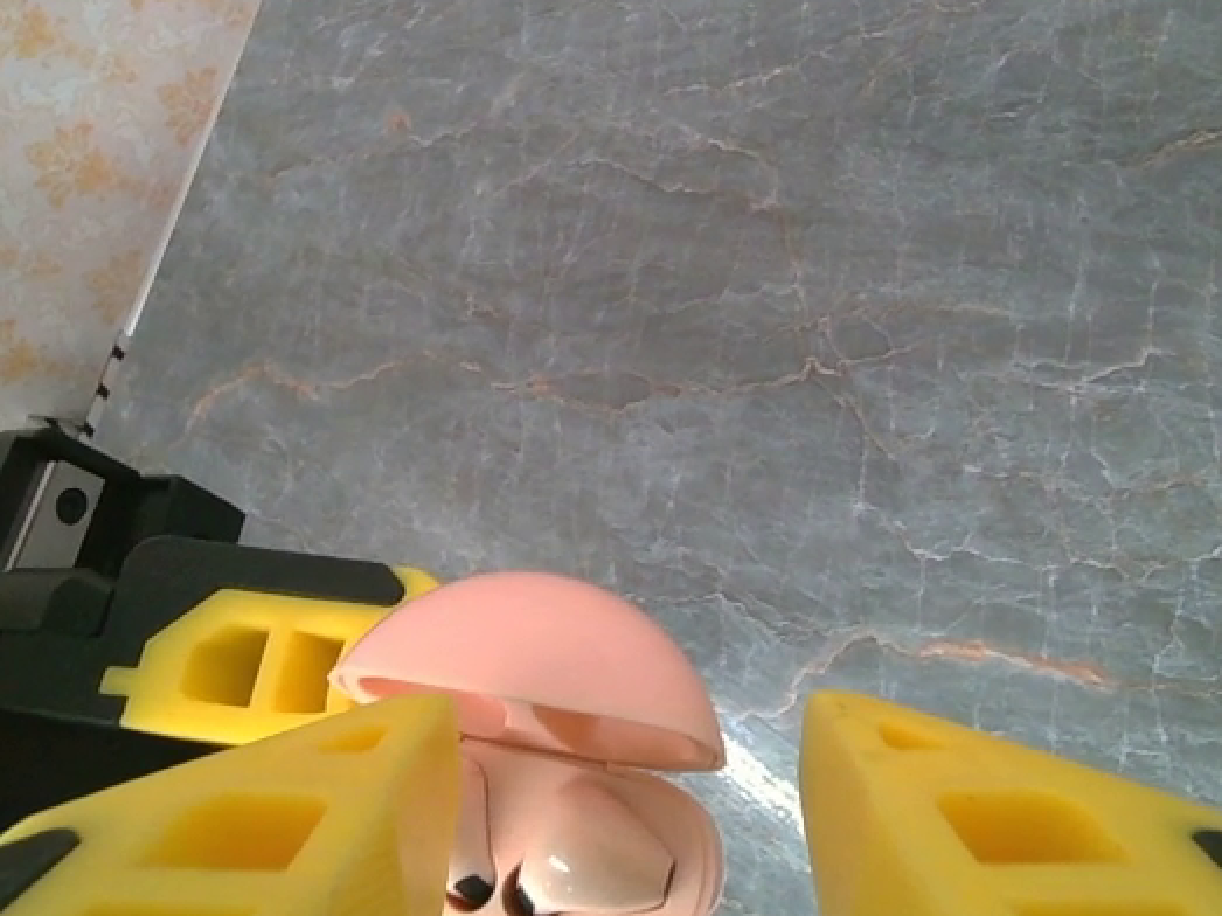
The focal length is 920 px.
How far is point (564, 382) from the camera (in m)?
0.389
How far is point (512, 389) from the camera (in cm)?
40.4
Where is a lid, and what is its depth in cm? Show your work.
Position in the image: (536, 664)
Edge pixels: (372, 626), (706, 695)
Size in pixels = √((706 − 372)² + (695 − 626)²) = 341 px
Physical size ≈ 4.0 cm
Distance = focal length × physical size / size in pixels = 920 × 4.0 / 341 = 10.8 cm
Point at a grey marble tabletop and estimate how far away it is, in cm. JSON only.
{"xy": [851, 258], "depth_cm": 32.6}
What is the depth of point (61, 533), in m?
0.146
